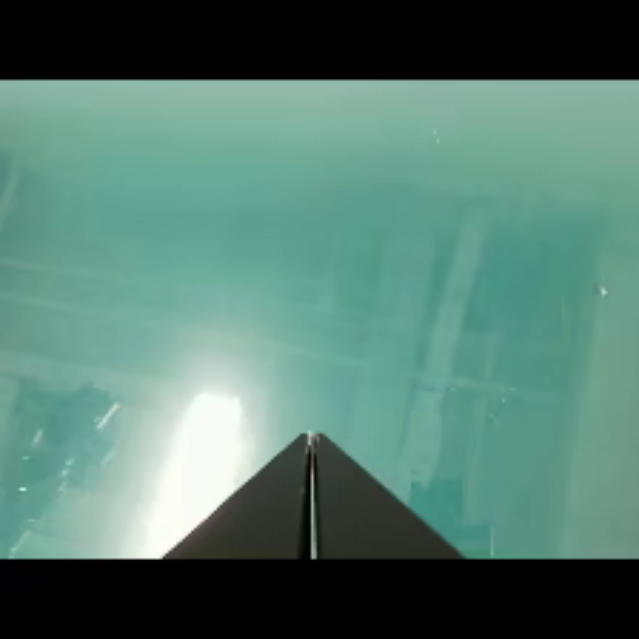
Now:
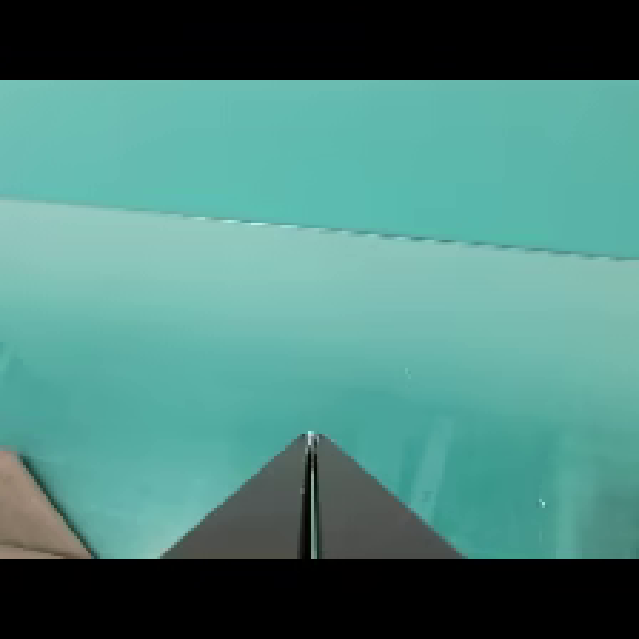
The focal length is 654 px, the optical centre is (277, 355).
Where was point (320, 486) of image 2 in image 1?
on the gripper
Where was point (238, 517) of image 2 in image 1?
on the gripper
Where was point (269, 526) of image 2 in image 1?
on the gripper
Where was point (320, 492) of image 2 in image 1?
on the gripper
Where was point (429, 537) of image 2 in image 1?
on the gripper
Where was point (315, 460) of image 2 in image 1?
on the gripper
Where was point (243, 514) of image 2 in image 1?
on the gripper
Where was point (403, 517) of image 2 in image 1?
on the gripper
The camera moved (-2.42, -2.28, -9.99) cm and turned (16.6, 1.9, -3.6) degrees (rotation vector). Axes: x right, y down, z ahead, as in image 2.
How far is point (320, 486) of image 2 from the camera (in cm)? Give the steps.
In image 1: it moves with the camera, so can't triangulate
Depth: about 13.9 cm
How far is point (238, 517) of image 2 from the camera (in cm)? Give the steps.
In image 1: it moves with the camera, so can't triangulate
Depth: about 11.7 cm
